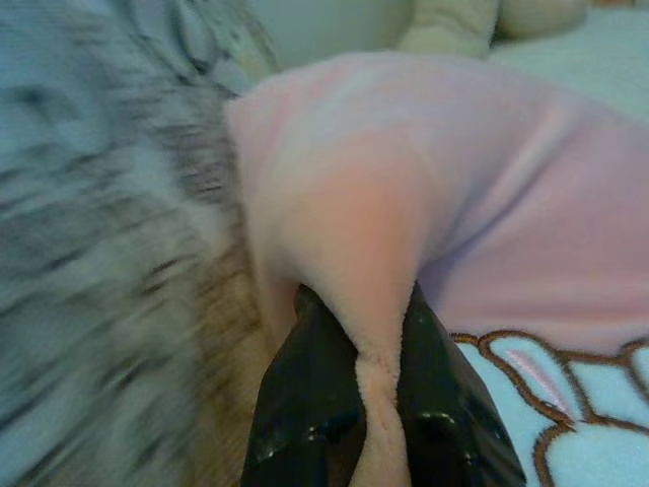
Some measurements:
Operator: Tell me the distance from the viewpoint to the surface at (361, 395).
Robot: 6.1 centimetres.
Operator: Camera distance of the surface at (431, 323)?
Robot: 6.6 centimetres.
Operator: What distance is the surface at (501, 228) from the camera at?
Robot: 11.4 centimetres.
